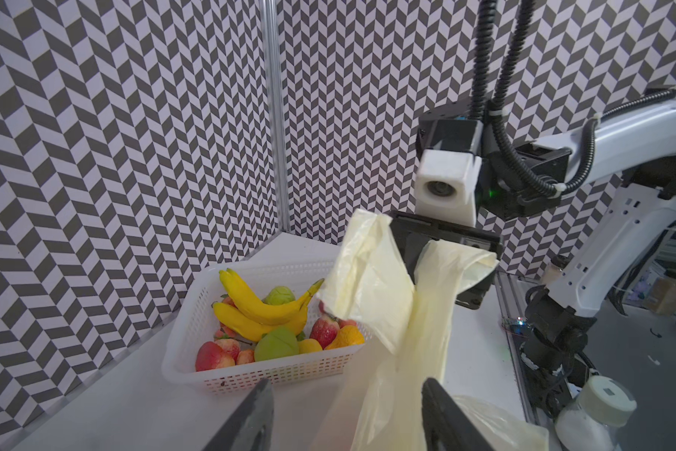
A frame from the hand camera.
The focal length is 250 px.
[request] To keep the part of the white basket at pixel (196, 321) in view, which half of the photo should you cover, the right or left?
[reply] right
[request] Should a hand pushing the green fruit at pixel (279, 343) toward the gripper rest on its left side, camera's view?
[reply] yes
